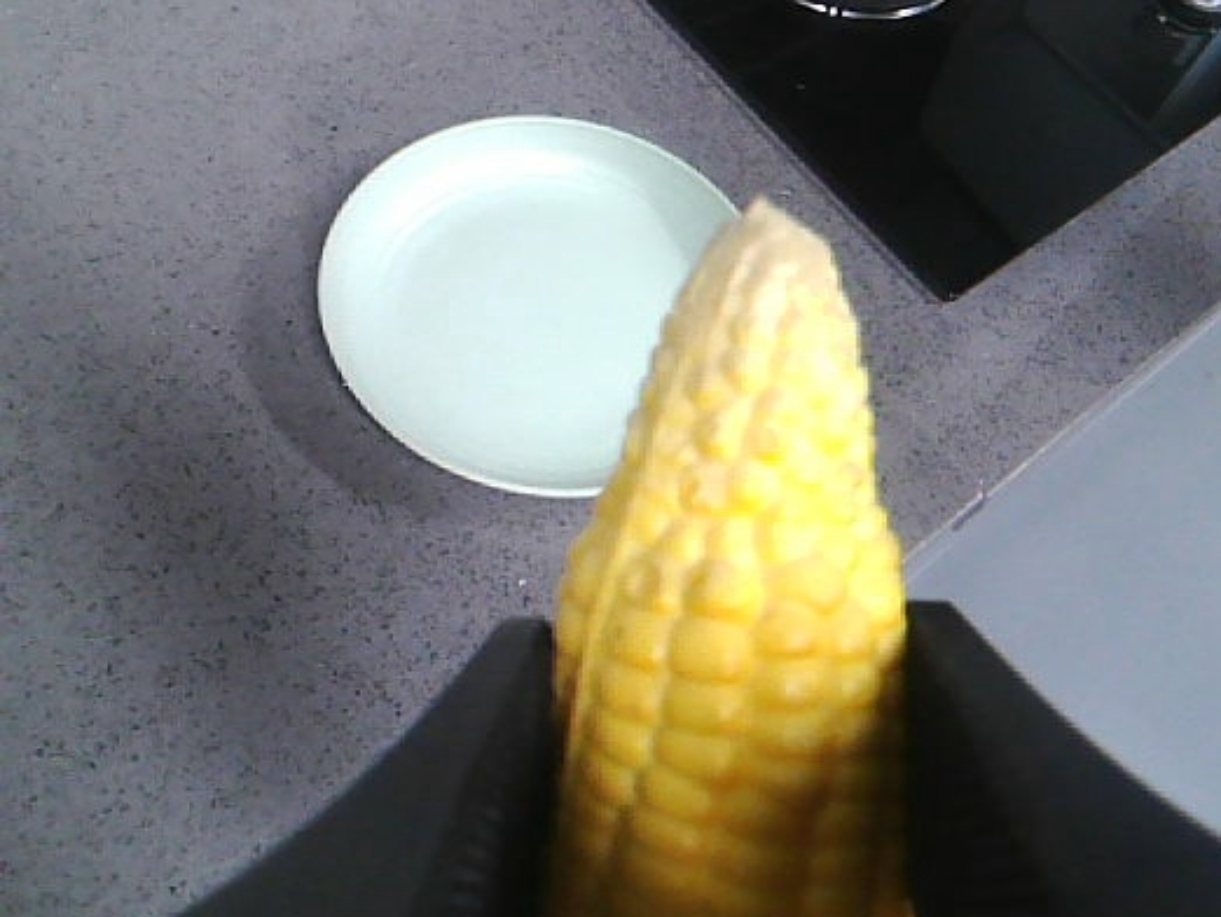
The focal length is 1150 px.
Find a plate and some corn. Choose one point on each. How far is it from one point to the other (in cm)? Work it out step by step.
Plate: at (506, 265), depth ≈ 51.1 cm
Corn: at (730, 616), depth ≈ 9.8 cm
Difference across the image ≈ 12.1 cm
Depth difference = 51.1 - 9.8 = 41.3 cm
Total distance = √(difference across the image² + depth difference²) = √(12.1² + 41.3²) = 43.0 cm
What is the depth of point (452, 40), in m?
0.580
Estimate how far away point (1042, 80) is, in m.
0.659
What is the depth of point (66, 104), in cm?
51.1
